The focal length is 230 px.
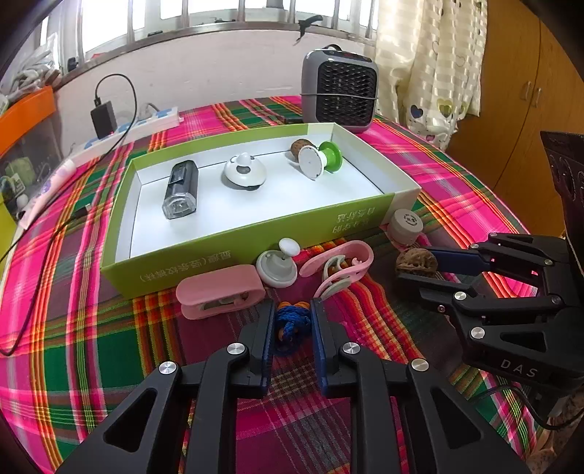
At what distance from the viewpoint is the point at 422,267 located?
12.5cm

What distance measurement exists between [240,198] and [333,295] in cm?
11.4

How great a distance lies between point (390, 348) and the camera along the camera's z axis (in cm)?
11.4

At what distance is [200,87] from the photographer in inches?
16.35

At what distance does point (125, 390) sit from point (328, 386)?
116 millimetres

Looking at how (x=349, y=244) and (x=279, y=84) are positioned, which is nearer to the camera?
(x=349, y=244)

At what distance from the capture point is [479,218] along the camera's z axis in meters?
0.206

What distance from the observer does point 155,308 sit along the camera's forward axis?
0.119 meters

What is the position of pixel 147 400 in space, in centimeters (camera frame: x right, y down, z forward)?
(-4.6, 4.9, 4.8)

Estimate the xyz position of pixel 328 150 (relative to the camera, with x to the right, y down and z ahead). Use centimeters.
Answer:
(3.5, -9.5, 20.3)

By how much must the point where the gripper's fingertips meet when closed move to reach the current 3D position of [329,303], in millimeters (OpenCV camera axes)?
(23, -1, 1)

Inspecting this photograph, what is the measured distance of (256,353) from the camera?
0.246ft

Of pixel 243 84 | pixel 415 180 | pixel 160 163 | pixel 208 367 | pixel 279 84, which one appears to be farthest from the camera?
pixel 279 84

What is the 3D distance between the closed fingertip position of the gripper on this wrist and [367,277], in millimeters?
54

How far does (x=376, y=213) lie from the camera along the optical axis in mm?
159

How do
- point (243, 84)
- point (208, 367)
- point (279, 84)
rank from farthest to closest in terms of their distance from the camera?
point (279, 84)
point (243, 84)
point (208, 367)

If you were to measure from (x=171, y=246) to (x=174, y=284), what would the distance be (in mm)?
33

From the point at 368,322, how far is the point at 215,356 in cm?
9.0

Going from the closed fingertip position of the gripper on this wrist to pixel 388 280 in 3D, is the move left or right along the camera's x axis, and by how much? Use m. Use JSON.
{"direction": "right", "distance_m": 0.066}

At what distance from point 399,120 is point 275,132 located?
2.162 feet

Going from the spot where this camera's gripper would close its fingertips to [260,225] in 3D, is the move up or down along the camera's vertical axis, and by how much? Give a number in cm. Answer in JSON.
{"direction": "up", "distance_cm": 4.7}

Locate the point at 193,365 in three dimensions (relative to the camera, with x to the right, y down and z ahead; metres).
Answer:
(-0.036, 0.043, 0.068)

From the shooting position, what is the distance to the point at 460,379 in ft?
0.315

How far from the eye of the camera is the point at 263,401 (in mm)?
94

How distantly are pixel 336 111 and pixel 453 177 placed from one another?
0.658 feet

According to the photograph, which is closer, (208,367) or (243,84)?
(208,367)
